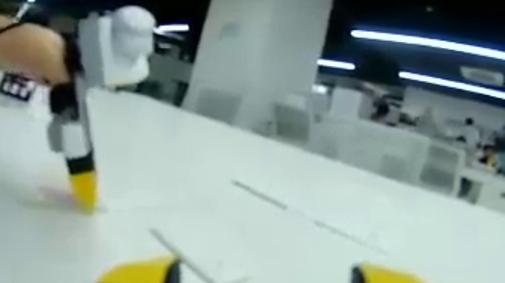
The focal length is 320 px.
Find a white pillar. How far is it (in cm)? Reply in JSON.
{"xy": [264, 33], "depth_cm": 311.1}
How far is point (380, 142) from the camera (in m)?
1.145
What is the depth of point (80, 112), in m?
0.252
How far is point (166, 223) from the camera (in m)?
0.291
